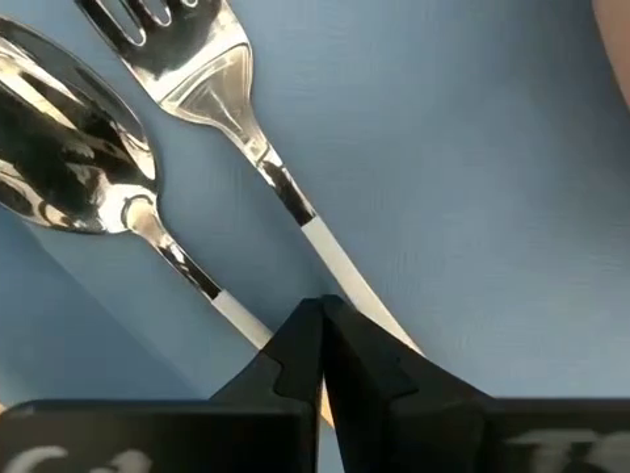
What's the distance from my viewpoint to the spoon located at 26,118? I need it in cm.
roughly 8.1 centimetres
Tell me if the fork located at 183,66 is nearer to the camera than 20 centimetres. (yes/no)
yes
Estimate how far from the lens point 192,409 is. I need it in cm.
roughly 3.4 centimetres
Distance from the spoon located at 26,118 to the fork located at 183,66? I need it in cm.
roughly 3.4 centimetres
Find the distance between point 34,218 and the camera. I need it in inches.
roughly 3.4 inches
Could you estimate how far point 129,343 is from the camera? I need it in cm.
roughly 10.4 centimetres
